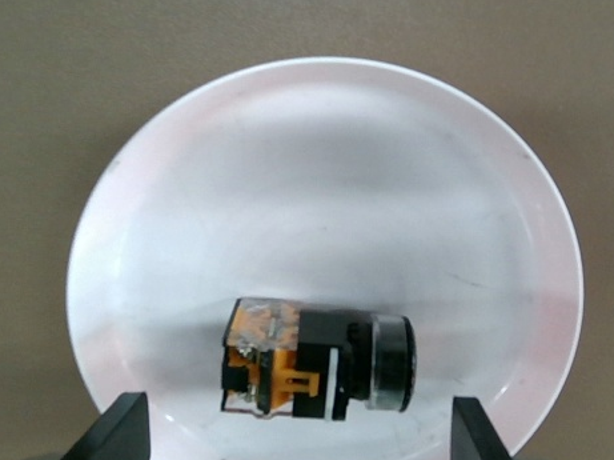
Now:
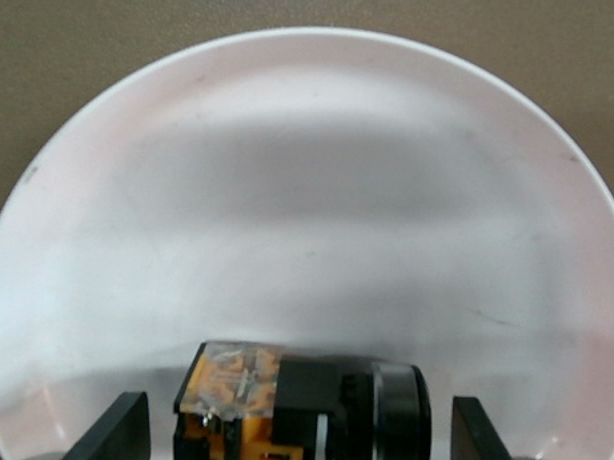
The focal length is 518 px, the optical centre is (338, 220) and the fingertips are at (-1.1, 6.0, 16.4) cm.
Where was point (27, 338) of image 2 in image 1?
[103, 294]
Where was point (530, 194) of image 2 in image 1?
[495, 182]
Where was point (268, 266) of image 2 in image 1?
[290, 237]
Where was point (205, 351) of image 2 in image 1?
[241, 304]
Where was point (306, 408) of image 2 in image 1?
[322, 343]
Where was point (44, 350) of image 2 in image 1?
[115, 304]
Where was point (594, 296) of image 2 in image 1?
[544, 266]
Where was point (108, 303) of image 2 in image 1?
[164, 267]
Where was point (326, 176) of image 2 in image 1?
[336, 167]
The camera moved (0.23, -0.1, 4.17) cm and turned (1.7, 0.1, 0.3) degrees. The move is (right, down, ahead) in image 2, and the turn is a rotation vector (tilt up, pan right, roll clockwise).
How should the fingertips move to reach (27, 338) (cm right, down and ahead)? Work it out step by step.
Match in image 1: (103, 294)
Lens distortion: small
With the camera's turn undone = (103, 294) rotated by (-1.7, -0.1, -0.3) degrees = (101, 311)
Shift in x = 101 - 27 = 74 px
Pixels from centre = 101 - 338 = -237 px
Depth = (focal length * move right - pixels from centre * move ahead) / shift = (518 * 0.23 - (-237) * 4.17) / 74 = (119.14 - (-988.29)) / 74 = 1107.43 / 74 = 15.0 cm
Right of the camera = (x - centre x) * depth / focal length = (27 - 338) * 15.0 / 518 = -9.0 cm
Down from the camera = (y - centre y) * depth / focal length = (338 - 220) * 15.0 / 518 = 3.4 cm
Offset = (right, down, depth) - fingertips = (-9.0, 3.4, 15.0) - (-1.1, 6.0, 16.4) = (-7.9, -2.6, -1.4) cm
If I closed now, would that point be between the fingertips? no
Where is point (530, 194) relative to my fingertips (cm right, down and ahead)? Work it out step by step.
Match in image 1: (495, 182)
Lens distortion: small
With the camera's turn undone = (495, 182) rotated by (-1.7, -0.1, -0.3) degrees = (494, 197)
Shift in x = 494 - 530 = -36 px
Pixels from centre = 494 - 338 = 156 px
Depth = (focal length * move right - pixels from centre * move ahead) / shift = (518 * 0.23 - 156 * 4.17) / (-36) = (119.14 - 650.52) / (-36) = -531.38 / (-36) = 14.8 cm
Right of the camera = (x - centre x) * depth / focal length = (530 - 338) * 14.8 / 518 = 5.5 cm
Down from the camera = (y - centre y) * depth / focal length = (194 - 220) * 14.8 / 518 = -0.7 cm
Offset = (right, down, depth) - fingertips = (5.5, -0.7, 14.8) - (-1.1, 6.0, 16.4) = (6.6, -6.7, -1.6) cm
If I closed now, would that point be between the fingertips? no
